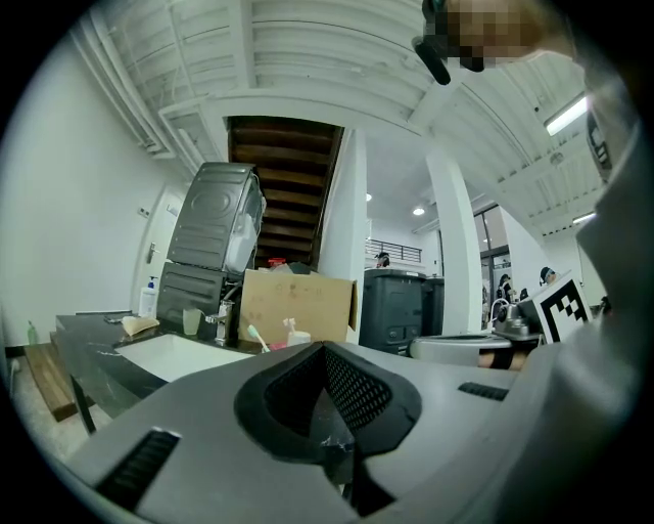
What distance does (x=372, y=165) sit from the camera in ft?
9.812

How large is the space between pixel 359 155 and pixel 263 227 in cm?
167.3

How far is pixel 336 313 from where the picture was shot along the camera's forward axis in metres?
0.711

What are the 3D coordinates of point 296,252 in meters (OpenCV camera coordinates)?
(-0.528, -0.172, 2.594)

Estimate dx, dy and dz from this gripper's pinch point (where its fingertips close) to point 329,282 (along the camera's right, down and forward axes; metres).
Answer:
(0.000, 0.043, 0.606)

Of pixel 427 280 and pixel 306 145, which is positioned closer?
pixel 427 280

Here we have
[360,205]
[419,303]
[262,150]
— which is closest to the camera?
[360,205]

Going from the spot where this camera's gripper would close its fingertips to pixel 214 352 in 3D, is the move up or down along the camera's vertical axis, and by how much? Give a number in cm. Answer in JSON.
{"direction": "down", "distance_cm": 26.9}

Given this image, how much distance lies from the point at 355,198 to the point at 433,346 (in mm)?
1081

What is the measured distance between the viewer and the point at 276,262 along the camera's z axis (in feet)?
3.263

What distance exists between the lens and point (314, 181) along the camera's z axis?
1759 millimetres

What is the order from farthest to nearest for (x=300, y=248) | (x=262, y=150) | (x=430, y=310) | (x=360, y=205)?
(x=300, y=248) → (x=262, y=150) → (x=430, y=310) → (x=360, y=205)

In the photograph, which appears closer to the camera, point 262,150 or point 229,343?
point 229,343

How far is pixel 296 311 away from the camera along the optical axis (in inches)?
26.47

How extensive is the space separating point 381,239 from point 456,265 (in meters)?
4.384

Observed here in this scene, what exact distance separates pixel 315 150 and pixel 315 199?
1.959ft

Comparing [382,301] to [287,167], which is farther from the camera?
[287,167]

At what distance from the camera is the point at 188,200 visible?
85.9cm

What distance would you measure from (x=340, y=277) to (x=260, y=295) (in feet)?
2.138

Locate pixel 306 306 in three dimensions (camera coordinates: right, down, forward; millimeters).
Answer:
(-99, 201, 682)

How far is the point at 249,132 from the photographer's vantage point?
1287 millimetres

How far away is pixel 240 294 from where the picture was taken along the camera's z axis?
3.531ft

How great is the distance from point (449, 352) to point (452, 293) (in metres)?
1.253

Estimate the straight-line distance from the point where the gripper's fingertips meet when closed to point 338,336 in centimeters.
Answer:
66.4

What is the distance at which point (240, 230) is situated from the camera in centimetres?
100.8

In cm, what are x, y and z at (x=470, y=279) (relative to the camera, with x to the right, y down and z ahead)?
(103.3, 12.7, 88.0)

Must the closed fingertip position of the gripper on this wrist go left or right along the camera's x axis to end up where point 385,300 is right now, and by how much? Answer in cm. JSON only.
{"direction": "right", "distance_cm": 41.9}
